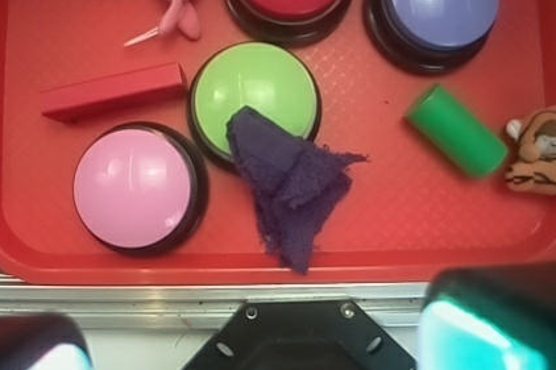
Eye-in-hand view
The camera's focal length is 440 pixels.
1. Determine whether the green cylinder at (x=456, y=129) is wider than 0.05 metres.
a) Yes b) No
b
2. So how long's the green cylinder at (x=456, y=129)?
a) 0.528 metres b) 0.134 metres c) 0.067 metres d) 0.266 metres
c
3. What is the distance between the camera and the green cylinder at (x=456, y=129)?
a) 0.266 metres b) 0.146 metres
a
